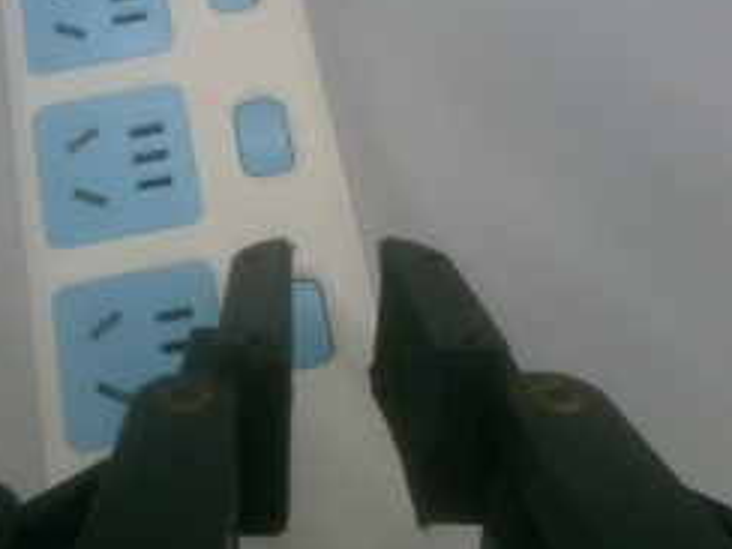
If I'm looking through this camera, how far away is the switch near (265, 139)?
approx. 14.1 cm
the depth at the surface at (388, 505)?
approx. 12.8 cm
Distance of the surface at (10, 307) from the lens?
approx. 15.5 cm
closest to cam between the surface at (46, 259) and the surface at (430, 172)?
the surface at (46, 259)
